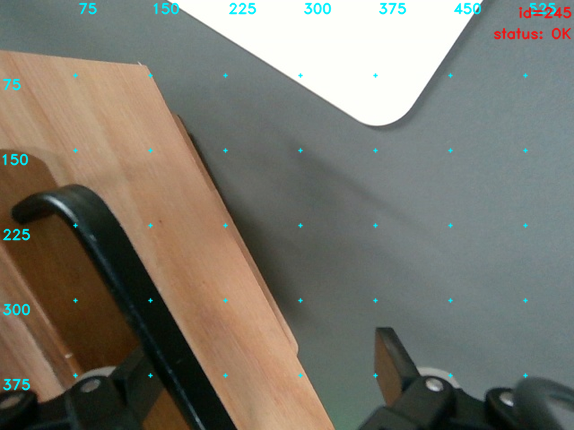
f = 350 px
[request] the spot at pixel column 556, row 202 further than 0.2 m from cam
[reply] Yes.
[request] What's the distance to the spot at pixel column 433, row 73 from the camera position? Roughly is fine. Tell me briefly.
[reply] Approximately 0.29 m.
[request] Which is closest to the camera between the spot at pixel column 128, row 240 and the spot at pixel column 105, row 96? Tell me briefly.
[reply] The spot at pixel column 128, row 240 is closer.
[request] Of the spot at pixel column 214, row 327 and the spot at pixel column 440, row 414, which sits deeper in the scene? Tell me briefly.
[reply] The spot at pixel column 214, row 327 is the farther one.
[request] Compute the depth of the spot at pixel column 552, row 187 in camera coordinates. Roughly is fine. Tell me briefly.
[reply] I'd estimate 0.29 m.
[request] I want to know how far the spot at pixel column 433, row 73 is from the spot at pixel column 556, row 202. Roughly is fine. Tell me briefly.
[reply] It comes to 0.15 m.
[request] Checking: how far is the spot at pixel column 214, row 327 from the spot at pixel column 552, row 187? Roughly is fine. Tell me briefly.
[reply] My estimate is 0.29 m.
